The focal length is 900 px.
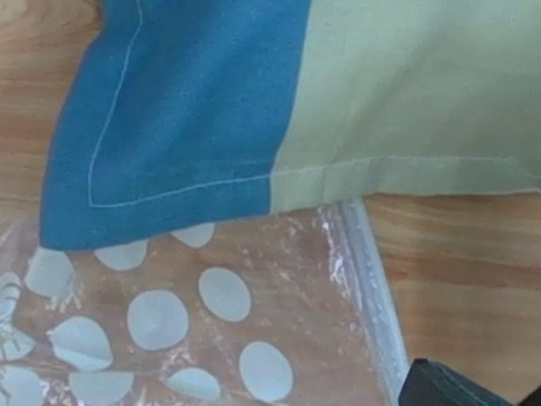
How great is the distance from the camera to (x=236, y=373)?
44.8 centimetres

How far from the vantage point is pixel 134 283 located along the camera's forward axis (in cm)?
44.0

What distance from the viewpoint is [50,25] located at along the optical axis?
0.46 meters

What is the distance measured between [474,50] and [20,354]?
0.798ft

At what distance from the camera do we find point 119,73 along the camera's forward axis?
372 mm

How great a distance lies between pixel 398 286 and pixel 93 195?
0.20m

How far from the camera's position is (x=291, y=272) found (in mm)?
470

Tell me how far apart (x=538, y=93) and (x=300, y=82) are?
11.3cm

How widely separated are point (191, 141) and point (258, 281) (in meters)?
0.12

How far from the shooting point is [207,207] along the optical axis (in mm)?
388

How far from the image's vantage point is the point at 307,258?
1.558 feet

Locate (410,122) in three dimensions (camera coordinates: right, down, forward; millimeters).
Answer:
(60, -35, 409)

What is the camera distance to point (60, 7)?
45.9 centimetres

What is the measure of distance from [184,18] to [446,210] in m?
0.21

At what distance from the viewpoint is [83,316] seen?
427mm

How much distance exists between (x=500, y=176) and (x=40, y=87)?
232mm

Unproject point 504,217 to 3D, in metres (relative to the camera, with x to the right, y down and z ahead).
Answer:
(0.128, 0.009, 0.523)

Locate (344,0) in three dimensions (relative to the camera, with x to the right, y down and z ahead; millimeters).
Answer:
(27, -79, 366)
